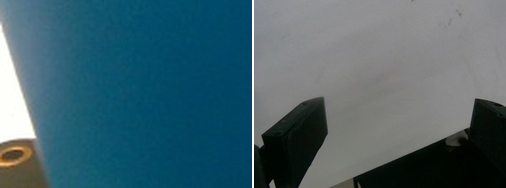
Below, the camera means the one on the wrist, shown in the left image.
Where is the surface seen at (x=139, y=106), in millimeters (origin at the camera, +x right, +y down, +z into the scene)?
(2, 1, 46)

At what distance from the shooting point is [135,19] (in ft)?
0.132

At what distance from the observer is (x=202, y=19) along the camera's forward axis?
38mm

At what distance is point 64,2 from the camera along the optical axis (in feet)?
0.139

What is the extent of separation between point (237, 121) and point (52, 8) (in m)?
0.022

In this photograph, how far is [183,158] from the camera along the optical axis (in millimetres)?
48

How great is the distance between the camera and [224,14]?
3.7 centimetres

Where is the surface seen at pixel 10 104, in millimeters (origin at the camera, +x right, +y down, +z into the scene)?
(-51, 4, 205)

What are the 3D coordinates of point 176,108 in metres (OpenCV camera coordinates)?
(0.005, 0.001, 0.044)

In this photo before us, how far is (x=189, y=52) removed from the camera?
40 mm

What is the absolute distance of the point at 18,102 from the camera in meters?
0.205

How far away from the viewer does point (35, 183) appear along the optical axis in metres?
0.082

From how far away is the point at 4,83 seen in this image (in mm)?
221
